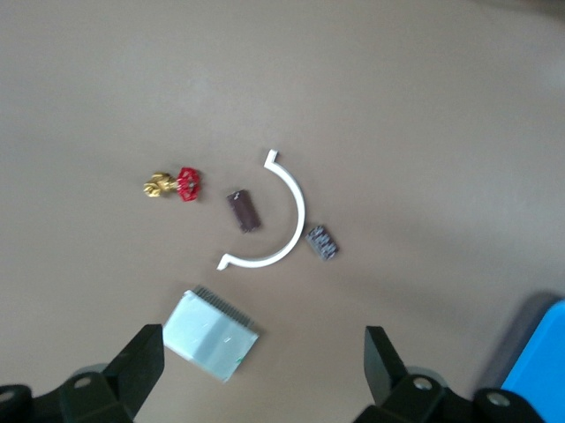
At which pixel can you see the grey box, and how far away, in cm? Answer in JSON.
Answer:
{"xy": [213, 332], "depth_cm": 52.5}

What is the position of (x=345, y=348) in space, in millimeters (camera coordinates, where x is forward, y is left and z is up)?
(550, -97, -215)

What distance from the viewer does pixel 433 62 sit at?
0.473 metres

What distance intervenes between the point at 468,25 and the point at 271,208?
0.374m

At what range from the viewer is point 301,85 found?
1.623ft

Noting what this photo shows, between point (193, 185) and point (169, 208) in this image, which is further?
point (169, 208)

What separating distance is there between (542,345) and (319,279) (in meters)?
0.351

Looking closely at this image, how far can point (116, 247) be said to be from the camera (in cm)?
56.1

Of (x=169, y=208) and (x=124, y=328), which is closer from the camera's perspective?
(x=169, y=208)

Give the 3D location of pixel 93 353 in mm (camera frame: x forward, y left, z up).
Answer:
(595, 338, -244)

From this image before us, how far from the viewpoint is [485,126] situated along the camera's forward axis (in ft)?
1.571

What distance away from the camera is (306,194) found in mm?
519

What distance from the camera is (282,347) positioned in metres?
0.560

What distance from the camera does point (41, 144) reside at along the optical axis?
547 mm

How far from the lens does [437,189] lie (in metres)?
0.499

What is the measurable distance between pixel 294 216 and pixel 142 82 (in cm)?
30.8

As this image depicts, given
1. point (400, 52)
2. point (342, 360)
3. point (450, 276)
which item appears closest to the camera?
point (400, 52)

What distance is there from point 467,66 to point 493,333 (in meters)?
0.399
